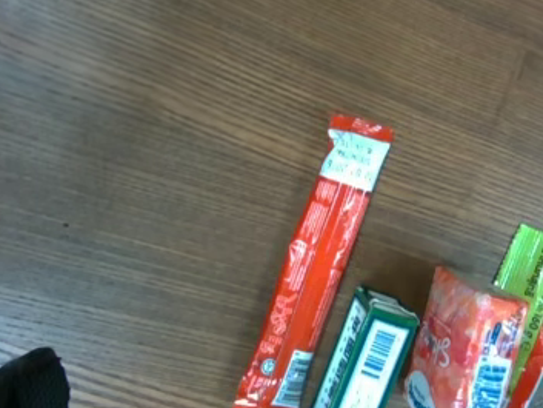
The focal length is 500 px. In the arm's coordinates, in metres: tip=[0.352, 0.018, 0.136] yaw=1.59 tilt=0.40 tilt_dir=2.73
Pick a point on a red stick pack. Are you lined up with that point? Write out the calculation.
Red stick pack: at (317, 290)
Where the gripper would land: (260, 239)
Gap right in the picture ≈ 0.027 m
Gap up in the picture ≈ -0.025 m
Picture right, in the arm's axes = (cos(yaw), sin(yaw)) = (cos(1.59), sin(1.59)) = (-0.019, 1.000)
Picture up, in the arm's axes = (-sin(yaw), cos(yaw)) = (-1.000, -0.019)
Move = gap right × picture right + gap up × picture up = 0.027 × (-0.019, 1.000) + (-0.025) × (-1.000, -0.019) = (0.024, 0.027) m
Target = tip + move = (0.352, 0.018) + (0.024, 0.027) = (0.376, 0.045) m
Distance to move = √(0.024² + 0.027²) = 0.036 m
Lined up (within 0.02 m)? 0.036 ≥ 0.02, so no
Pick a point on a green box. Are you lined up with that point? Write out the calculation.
Green box: at (354, 381)
Where the gripper would land: (260, 239)
Gap right in the picture ≈ 0.040 m
Gap up in the picture ≈ -0.060 m
Picture right, in the arm's axes = (cos(yaw), sin(yaw)) = (cos(1.59), sin(1.59)) = (-0.019, 1.000)
Picture up, in the arm's axes = (-sin(yaw), cos(yaw)) = (-1.000, -0.019)
Move = gap right × picture right + gap up × picture up = 0.040 × (-0.019, 1.000) + (-0.060) × (-1.000, -0.019) = (0.059, 0.041) m
Target = tip + move = (0.352, 0.018) + (0.059, 0.041) = (0.411, 0.059) m
Distance to move = √(0.059² + 0.041²) = 0.072 m
Lined up (within 0.02 m)? 0.072 ≥ 0.02, so no
